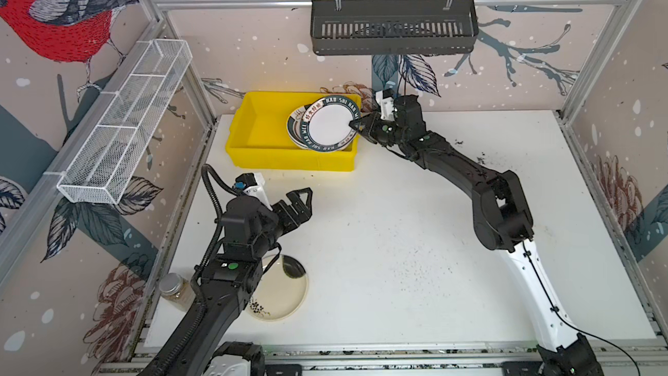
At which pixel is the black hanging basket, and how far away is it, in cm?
(339, 26), 97.2 cm
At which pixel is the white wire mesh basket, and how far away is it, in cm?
(101, 169), 71.7 cm
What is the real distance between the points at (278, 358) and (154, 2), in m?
0.91
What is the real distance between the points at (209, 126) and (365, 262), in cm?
75.3
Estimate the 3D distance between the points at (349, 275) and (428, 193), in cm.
29.4
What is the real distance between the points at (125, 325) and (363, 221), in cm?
59.7
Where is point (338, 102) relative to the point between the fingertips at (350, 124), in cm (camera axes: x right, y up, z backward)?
-3.9, 6.8, -5.6
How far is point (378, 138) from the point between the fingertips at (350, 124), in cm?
10.8
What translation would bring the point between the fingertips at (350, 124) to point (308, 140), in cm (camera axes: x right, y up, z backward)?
-12.1, -4.2, -1.8
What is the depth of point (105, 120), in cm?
74.7
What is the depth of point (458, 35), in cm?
96.4
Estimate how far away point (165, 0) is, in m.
0.95
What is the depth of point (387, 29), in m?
1.09
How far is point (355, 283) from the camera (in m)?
0.88
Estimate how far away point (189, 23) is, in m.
1.04
